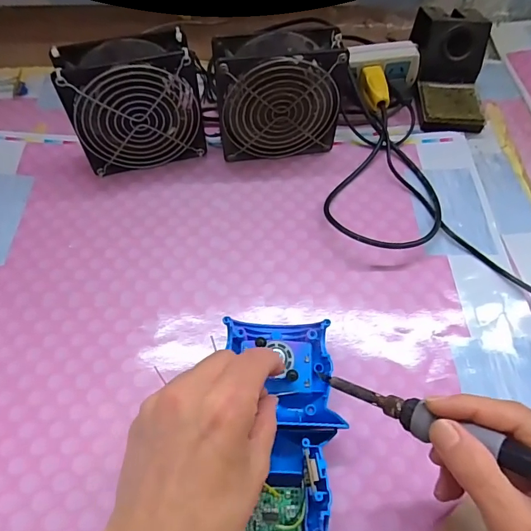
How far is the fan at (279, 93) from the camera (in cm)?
42.4
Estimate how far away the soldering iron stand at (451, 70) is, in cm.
49.6
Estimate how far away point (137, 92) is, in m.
0.39
